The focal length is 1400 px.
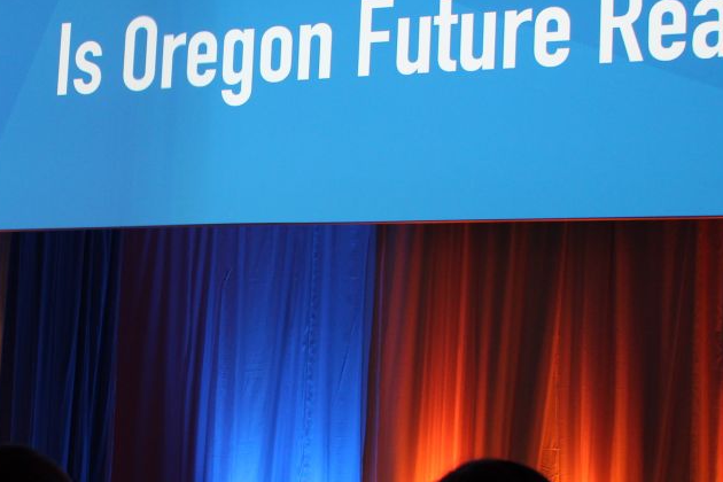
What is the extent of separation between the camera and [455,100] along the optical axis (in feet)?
19.5

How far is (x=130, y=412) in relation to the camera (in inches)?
371

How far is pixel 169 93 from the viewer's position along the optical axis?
252 inches

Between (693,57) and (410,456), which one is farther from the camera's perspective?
(410,456)

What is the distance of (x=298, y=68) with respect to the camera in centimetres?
620

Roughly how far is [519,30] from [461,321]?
10.3 feet

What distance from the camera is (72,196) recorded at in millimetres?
6462

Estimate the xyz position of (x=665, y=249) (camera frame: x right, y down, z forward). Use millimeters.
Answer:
(1786, 52, 8383)

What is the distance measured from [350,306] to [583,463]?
1775 mm

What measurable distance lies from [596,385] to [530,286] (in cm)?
72

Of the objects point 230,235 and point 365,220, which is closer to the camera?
point 365,220

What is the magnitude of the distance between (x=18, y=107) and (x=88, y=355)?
3134mm

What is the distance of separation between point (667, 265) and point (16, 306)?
442cm

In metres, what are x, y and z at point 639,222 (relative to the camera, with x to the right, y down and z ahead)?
(1.65, -0.11, 8.46)

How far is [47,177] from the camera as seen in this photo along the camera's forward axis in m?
6.52

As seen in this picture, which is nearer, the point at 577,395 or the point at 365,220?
the point at 365,220

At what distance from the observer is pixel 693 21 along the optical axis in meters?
5.60

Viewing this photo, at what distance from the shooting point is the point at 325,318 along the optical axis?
9070 mm

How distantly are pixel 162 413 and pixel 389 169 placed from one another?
3.97m

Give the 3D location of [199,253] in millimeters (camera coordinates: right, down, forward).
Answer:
(-1102, 82, 9478)

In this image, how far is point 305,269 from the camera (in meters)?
9.18
